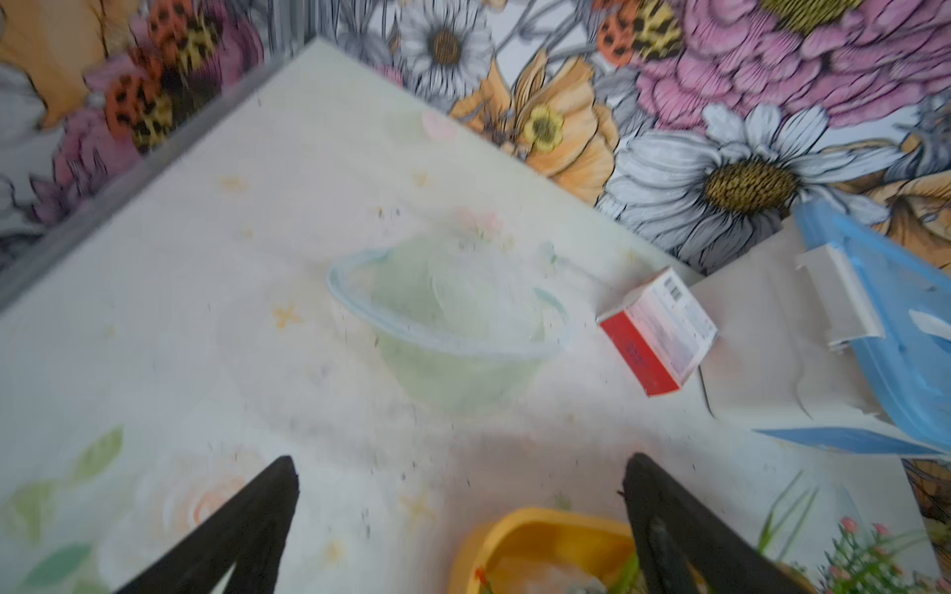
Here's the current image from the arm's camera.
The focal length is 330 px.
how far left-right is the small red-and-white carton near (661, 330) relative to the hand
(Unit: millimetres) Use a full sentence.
Measured sideways from the fingers, the position of the small red-and-white carton near (661, 330) is 234mm right.
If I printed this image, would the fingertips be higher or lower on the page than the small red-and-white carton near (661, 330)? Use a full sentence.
The fingertips are lower in the image.
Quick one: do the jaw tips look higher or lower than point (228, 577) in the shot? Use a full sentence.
In the shot, the jaw tips appear higher than point (228, 577).
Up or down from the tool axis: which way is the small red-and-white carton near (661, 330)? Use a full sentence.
For pointing at the small red-and-white carton near (661, 330), the required vertical shift in the tool frame is down.
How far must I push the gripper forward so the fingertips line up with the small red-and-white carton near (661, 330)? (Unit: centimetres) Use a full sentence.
The axial distance from the jaws to the small red-and-white carton near (661, 330) is 26.9cm.
